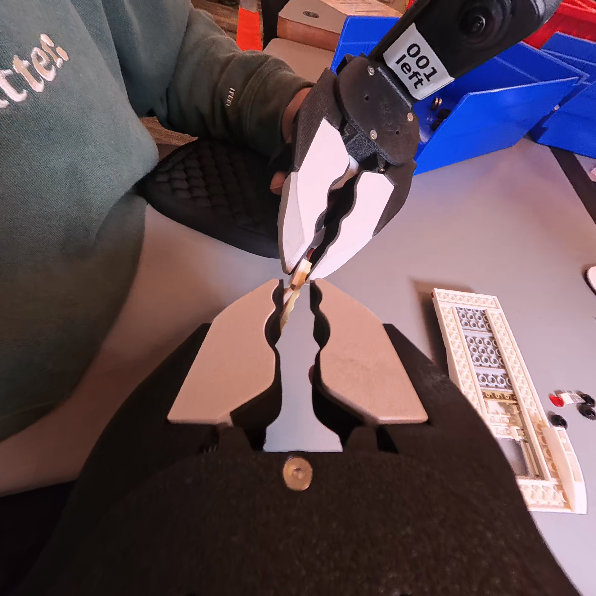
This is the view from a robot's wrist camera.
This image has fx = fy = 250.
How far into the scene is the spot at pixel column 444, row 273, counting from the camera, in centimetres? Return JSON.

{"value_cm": 26.4}

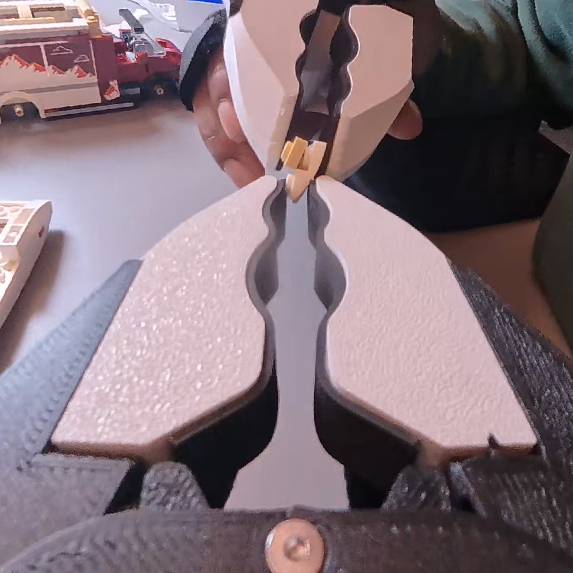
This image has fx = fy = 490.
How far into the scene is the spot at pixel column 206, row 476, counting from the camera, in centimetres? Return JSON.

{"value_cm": 7.6}

